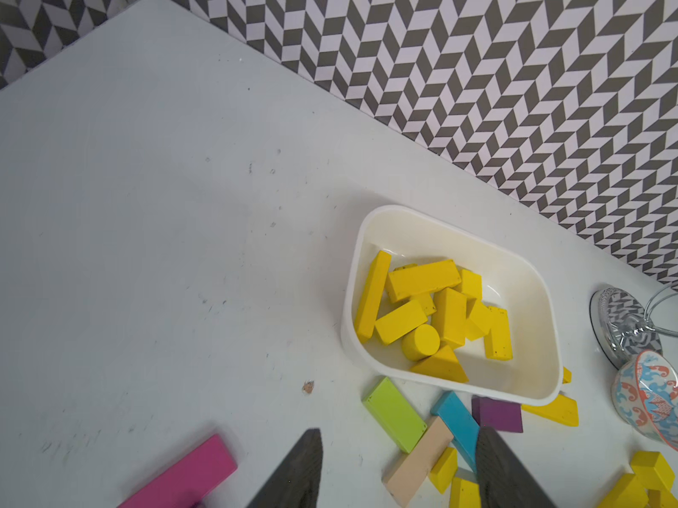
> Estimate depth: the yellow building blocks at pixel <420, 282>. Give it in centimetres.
roughly 31.1 centimetres
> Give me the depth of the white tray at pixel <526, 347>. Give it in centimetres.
roughly 31.8 centimetres
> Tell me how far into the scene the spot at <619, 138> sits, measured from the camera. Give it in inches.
roughly 14.7 inches
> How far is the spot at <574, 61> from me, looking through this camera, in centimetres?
roughly 33.0 centimetres
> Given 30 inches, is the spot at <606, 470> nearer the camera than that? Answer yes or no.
yes
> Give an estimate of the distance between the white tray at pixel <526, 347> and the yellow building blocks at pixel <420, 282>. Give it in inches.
roughly 6.3 inches
